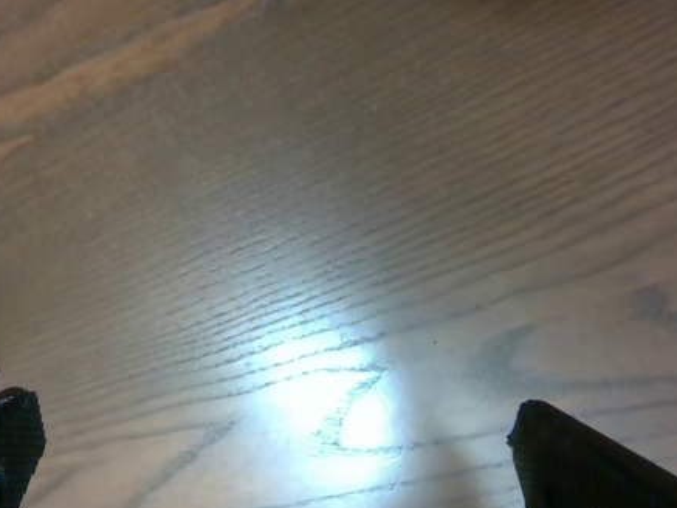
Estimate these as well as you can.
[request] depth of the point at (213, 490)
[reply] Somewhere near 29.0 centimeters.
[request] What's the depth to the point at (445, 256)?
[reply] I'd estimate 24.7 centimeters.
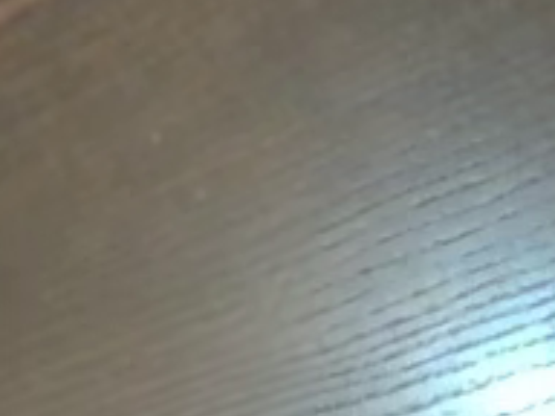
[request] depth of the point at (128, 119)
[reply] Somewhere near 27.1 centimeters.
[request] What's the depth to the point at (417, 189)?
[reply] I'd estimate 24.8 centimeters.
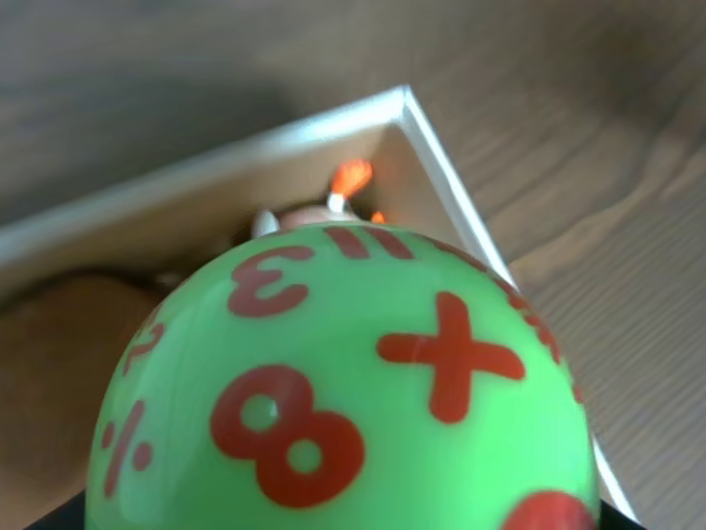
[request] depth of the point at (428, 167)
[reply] Somewhere near 15.3 centimeters.
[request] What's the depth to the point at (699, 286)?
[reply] I'd estimate 27.9 centimeters.
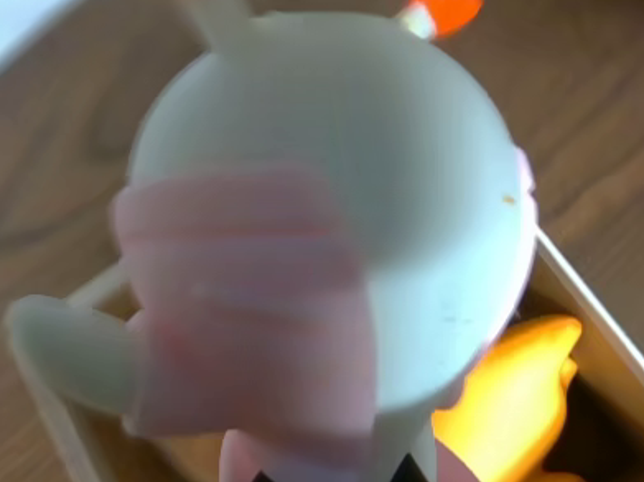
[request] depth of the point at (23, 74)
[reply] Somewhere near 36.9 centimeters.
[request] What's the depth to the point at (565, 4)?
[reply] I'd estimate 31.2 centimeters.
